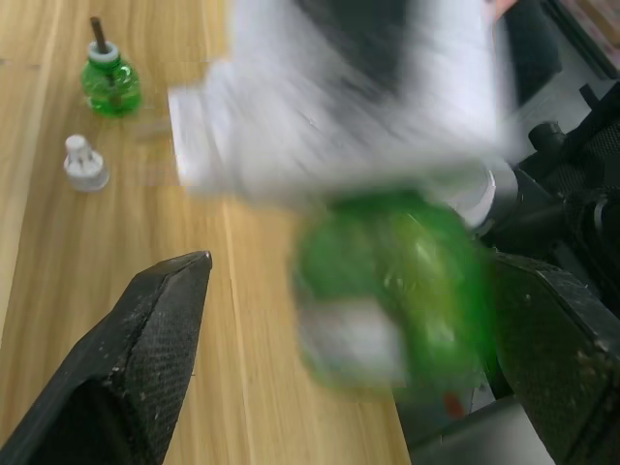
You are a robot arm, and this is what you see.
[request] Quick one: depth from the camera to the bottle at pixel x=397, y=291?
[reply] approx. 82 mm
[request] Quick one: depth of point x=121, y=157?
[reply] approx. 310 mm
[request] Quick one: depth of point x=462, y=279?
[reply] approx. 82 mm
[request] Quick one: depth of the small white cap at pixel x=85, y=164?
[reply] approx. 274 mm
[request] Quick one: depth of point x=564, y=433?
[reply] approx. 66 mm
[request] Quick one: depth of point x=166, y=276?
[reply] approx. 76 mm
